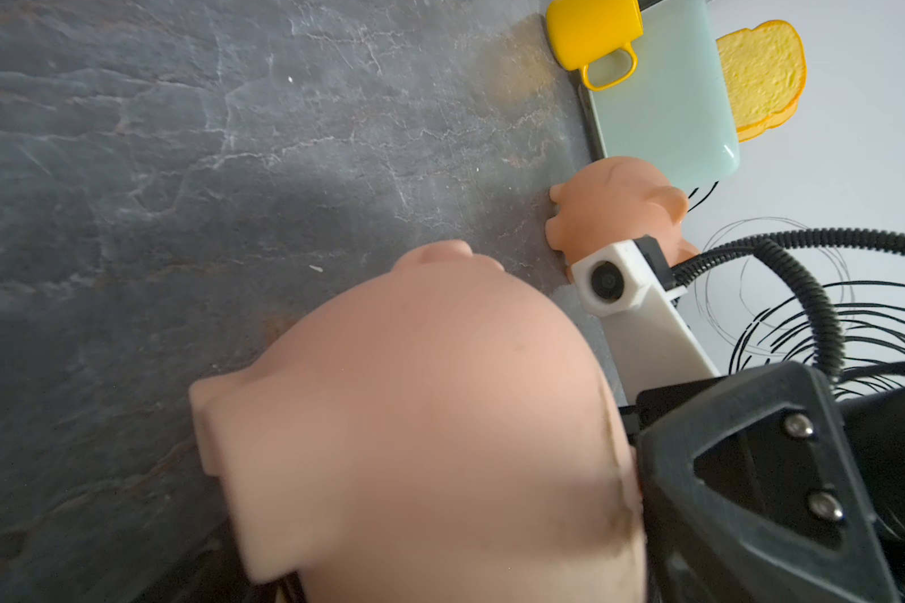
the peach-tan piggy bank @ (x=620, y=201) along-axis distance ahead of gripper: 22.9 cm.
the peach-tan piggy bank @ (x=620, y=201) L/R of the gripper: Right.
